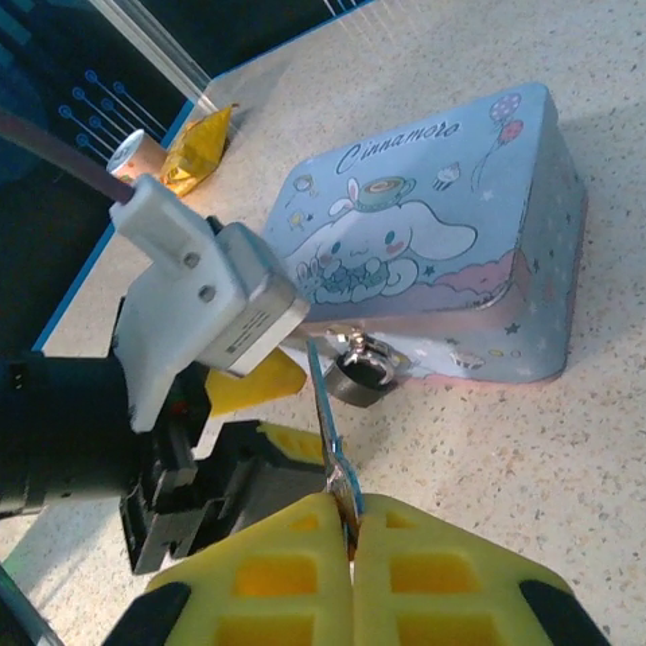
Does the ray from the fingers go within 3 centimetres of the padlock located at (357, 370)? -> no
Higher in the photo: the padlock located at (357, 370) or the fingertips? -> the padlock located at (357, 370)
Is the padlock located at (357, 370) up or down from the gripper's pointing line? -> down
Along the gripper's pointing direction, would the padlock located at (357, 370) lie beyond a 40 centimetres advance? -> no
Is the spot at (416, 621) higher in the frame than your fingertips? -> no
